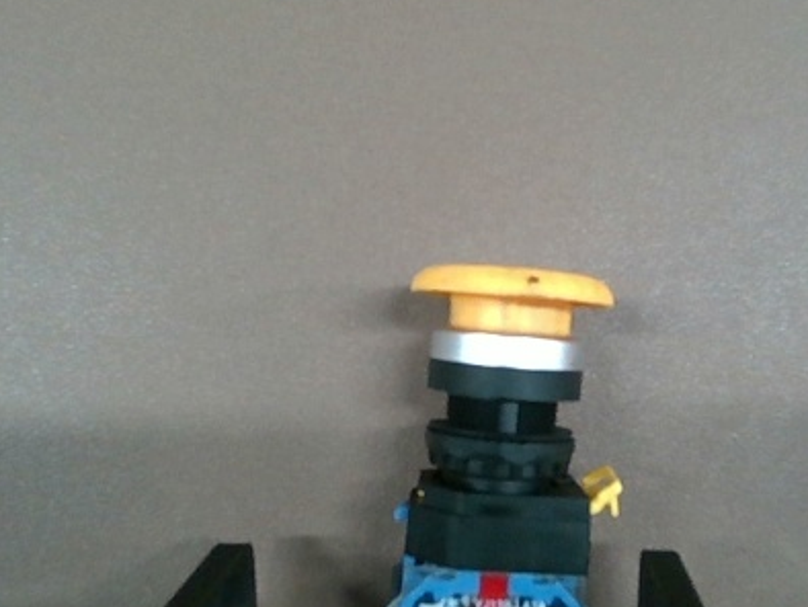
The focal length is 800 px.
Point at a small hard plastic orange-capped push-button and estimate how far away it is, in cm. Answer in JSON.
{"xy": [493, 298], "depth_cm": 14.1}
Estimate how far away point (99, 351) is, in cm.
16.3
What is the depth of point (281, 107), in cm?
17.1
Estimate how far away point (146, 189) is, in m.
0.167
